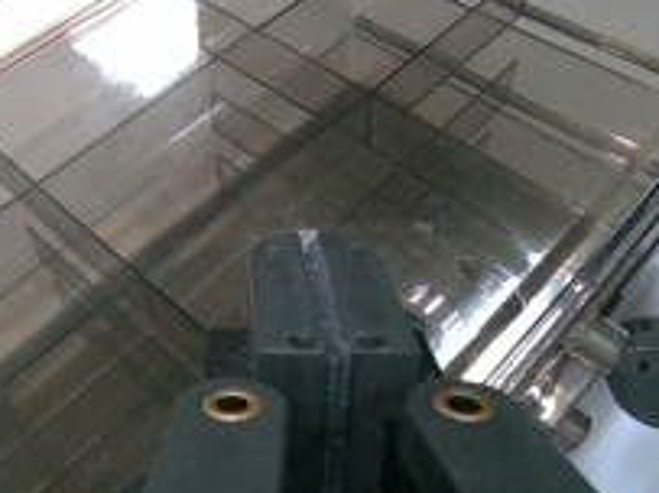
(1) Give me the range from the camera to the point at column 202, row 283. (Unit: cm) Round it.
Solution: Maybe 23 centimeters.
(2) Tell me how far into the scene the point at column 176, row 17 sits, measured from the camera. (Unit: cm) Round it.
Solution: 19 centimeters from the camera.
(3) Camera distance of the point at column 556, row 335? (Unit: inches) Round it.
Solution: Maybe 5 inches.
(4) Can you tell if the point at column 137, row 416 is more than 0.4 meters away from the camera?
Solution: No
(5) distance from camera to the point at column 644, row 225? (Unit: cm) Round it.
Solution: 13 centimeters or so.
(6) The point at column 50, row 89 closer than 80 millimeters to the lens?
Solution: No
